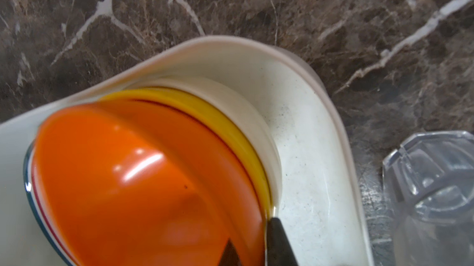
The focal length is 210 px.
Q1. Which direction, right or left, would a camera pan that heads away from the bowl @ (97,177)?
A1. right

Q2. If the image were rotated 180 degrees, which side would the bowl @ (97,177) be on, right or left?
A2. right

